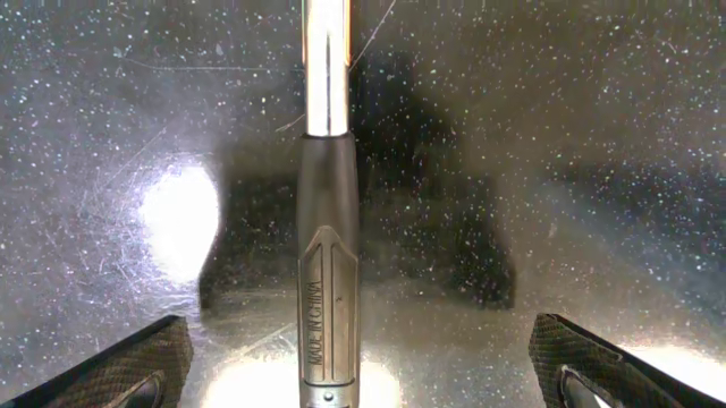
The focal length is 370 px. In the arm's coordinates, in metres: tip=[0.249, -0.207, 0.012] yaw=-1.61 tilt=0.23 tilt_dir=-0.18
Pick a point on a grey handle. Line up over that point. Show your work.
Grey handle: pixel (329, 282)
Spot straight below the gripper: (361, 315)
Gap right in the image: about -0.008 m
Gap up in the image: about 0.012 m
Image right, in the arm's axes = (cos(yaw), sin(yaw)) = (cos(-1.61), sin(-1.61)) = (-0.039, -0.999)
Image up, in the arm's axes = (-sin(yaw), cos(yaw)) = (0.999, -0.039)
Move = gap right * image right + gap up * image up = -0.008 * (-0.039, -0.999) + 0.012 * (0.999, -0.039) = (0.012, 0.008) m
New position = tip + move = (0.249, -0.207) + (0.012, 0.008) = (0.261, -0.199) m
Length of the move = sqrt(0.012^2 + 0.008^2) = 0.014 m
Lined up to begin with (within 0.02 m)? 0.014 < 0.02, so yes
